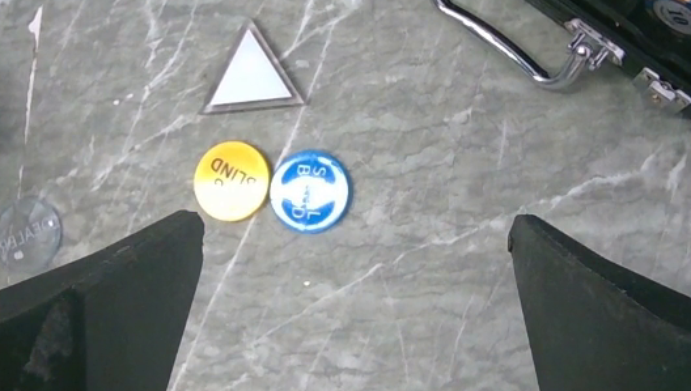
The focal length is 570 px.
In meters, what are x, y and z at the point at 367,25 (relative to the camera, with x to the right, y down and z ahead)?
(0.014, -0.107, 0.350)

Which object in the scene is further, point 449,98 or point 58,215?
point 58,215

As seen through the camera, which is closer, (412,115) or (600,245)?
(600,245)

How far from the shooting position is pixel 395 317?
33.6 centimetres

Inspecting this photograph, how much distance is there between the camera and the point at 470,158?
0.330 m

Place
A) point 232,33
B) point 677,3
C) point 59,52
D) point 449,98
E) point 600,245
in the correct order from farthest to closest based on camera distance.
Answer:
point 59,52
point 232,33
point 449,98
point 600,245
point 677,3

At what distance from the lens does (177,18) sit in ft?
1.251

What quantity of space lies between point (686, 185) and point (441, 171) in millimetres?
135

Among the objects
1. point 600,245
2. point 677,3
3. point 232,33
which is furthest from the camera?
point 232,33

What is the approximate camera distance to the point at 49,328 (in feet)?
0.280

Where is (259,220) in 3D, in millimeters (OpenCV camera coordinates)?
(-53, 15, 359)

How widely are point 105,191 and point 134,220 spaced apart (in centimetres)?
3.0

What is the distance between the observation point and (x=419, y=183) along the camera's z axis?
0.337 metres

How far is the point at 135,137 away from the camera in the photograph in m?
0.383

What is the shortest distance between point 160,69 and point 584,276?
1.128 ft

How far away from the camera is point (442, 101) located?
336 millimetres

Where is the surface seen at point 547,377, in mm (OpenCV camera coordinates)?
(43, 38, 120)

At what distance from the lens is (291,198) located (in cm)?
35.1

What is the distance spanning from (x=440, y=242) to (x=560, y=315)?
0.734ft

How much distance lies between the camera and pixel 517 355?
0.319 metres

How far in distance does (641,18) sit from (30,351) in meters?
0.316

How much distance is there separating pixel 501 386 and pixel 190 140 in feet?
0.793

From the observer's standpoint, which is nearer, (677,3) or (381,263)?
(677,3)
